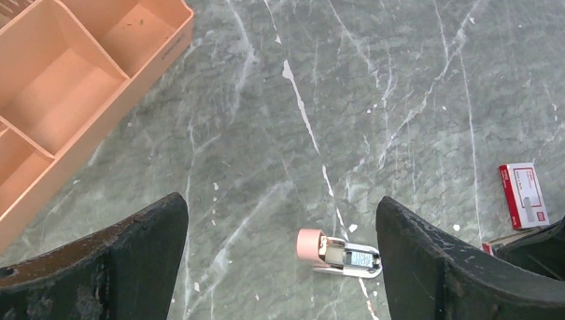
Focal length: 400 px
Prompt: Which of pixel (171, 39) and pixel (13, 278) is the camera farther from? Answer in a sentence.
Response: My answer is pixel (171, 39).

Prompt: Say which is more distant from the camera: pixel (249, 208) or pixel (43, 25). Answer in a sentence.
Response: Pixel (249, 208) is farther.

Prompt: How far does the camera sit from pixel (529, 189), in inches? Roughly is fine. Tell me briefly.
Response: Around 16 in.

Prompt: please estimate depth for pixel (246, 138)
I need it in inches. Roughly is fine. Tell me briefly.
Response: Somewhere near 14 in.

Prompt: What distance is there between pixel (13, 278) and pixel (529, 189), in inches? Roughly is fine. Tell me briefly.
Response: Looks like 18 in.

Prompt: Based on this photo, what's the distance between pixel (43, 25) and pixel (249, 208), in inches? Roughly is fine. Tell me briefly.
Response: Approximately 8 in.

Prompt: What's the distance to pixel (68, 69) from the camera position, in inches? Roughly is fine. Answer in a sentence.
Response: Its depth is about 13 in.

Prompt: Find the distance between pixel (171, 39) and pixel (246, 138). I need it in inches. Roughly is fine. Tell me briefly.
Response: Estimated: 4 in.

